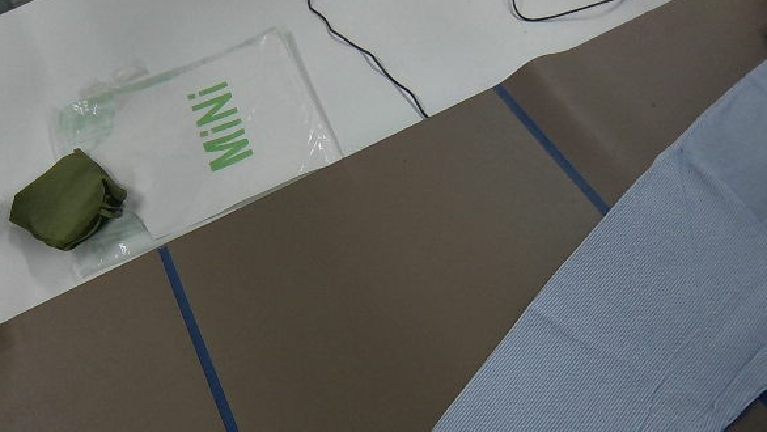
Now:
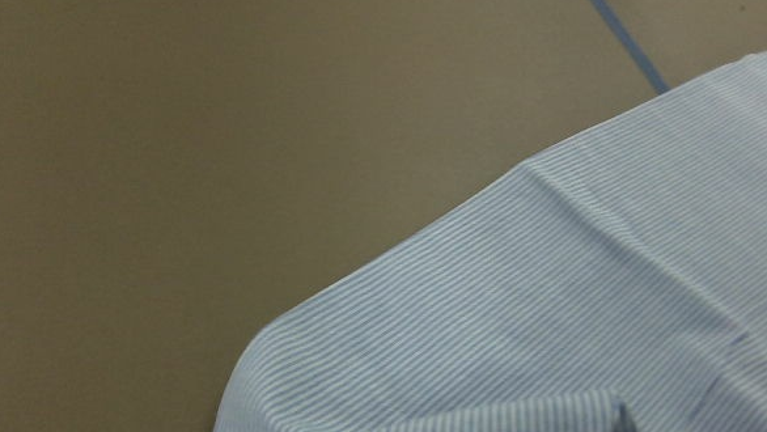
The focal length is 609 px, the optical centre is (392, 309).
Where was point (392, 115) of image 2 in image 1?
[481, 267]
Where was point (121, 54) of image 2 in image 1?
[335, 283]
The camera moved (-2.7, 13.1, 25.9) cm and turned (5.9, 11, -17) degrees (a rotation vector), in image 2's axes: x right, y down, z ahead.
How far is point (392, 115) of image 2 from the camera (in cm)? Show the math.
In image 1: (481, 267)
Lens distortion: small
Corrected for the turn = (481, 267) rotated by (-5.9, -11, 17) degrees = (364, 340)
Parallax in y = 340 - 115 = 225 px
Pixels from centre = 340 - 309 = 31 px
Depth = (focal length × move down - pixels from centre × move ahead) / parallax = (609 × 13.1 - 31 × 25.9) / 225 = (7977.9 - 802.9) / 225 = 7175 / 225 = 31.9 cm
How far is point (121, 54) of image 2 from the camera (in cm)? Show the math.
In image 1: (335, 283)
Lens distortion: small
Corrected for the turn = (335, 283) rotated by (-5.9, -11, 17) degrees = (216, 311)
Parallax in y = 311 - 54 = 257 px
Pixels from centre = 311 - 309 = 2 px
Depth = (focal length × move down - pixels from centre × move ahead) / parallax = (609 × 13.1 - 2 × 25.9) / 257 = (7977.9 - 51.8) / 257 = 7926.1 / 257 = 30.8 cm
